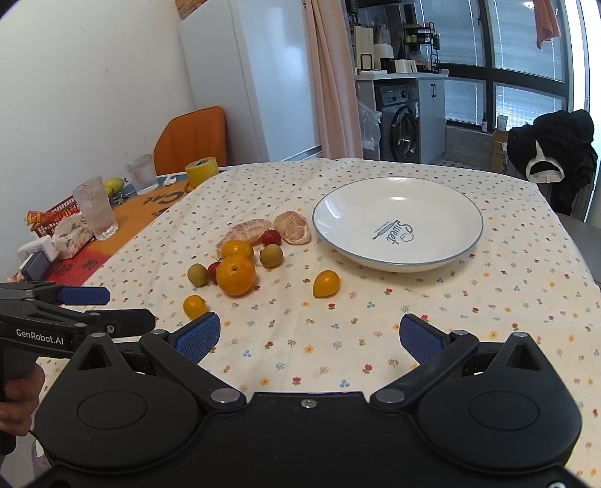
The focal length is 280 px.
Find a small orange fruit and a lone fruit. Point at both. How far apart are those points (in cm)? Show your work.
Small orange fruit: at (194, 306), depth ≈ 26.6 cm
Lone fruit: at (326, 283), depth ≈ 27.1 cm
Difference across the image ≈ 13.6 cm
Depth difference = 27.1 − 26.6 = 0.5 cm
Distance = √(difference across the image² + depth difference²) = √(13.6² + 0.5²) = 13.6 cm
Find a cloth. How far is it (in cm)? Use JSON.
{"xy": [488, 300], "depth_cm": 23.2}
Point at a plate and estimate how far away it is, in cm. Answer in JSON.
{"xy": [327, 222], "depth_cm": 34.6}
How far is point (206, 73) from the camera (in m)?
1.073
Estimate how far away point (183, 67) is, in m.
1.143
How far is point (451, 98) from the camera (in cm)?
224.7
